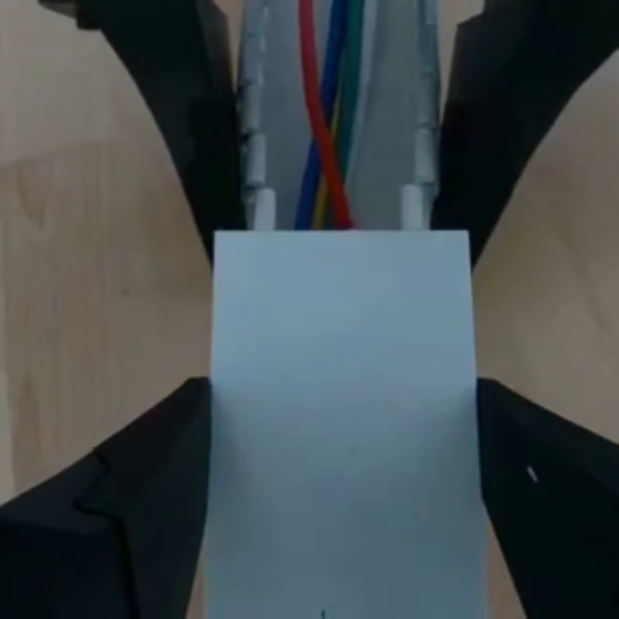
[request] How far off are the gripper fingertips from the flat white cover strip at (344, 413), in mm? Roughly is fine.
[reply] roughly 10 mm
